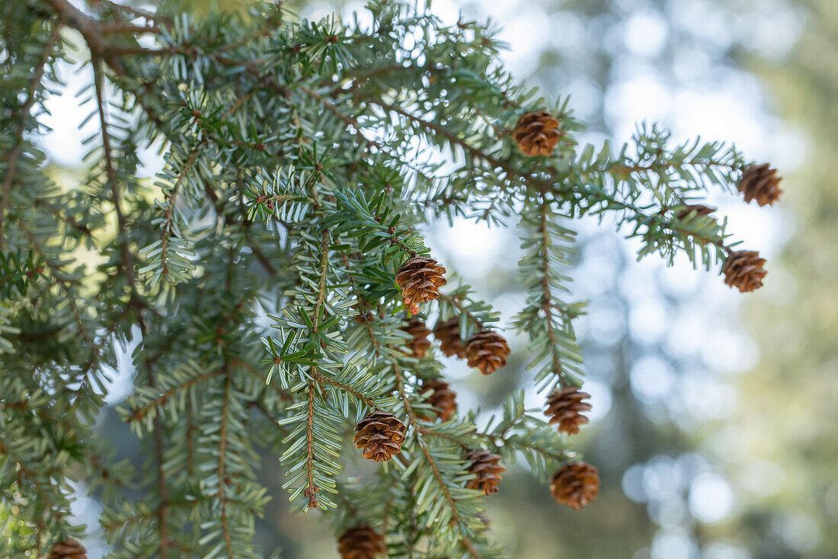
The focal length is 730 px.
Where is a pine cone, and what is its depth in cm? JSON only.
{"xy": [420, 281], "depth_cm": 25.4}
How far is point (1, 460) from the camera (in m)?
0.34
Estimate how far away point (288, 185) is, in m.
0.29
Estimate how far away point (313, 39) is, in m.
0.34
